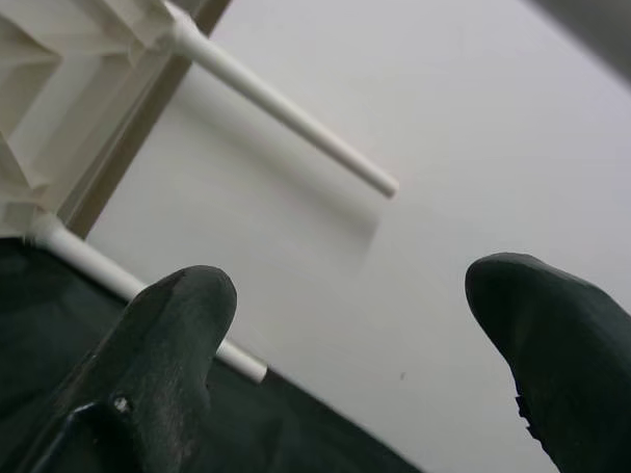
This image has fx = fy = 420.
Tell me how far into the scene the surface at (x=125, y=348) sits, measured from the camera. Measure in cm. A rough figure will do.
About 6 cm.
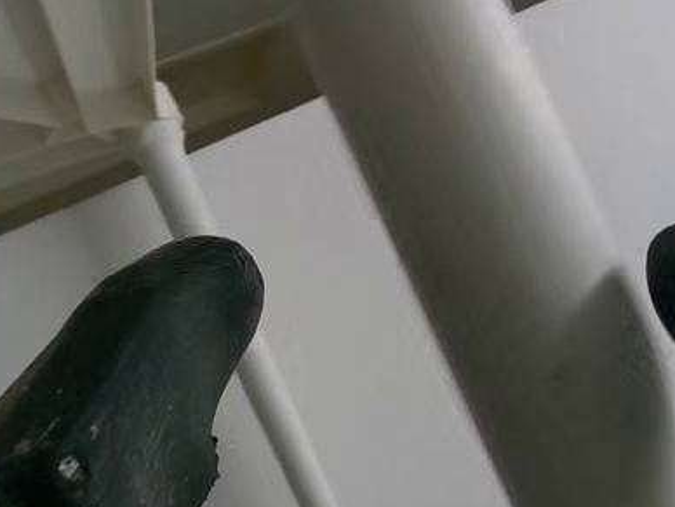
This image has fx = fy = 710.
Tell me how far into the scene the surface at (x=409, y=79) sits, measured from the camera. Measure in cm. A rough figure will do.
About 8 cm.
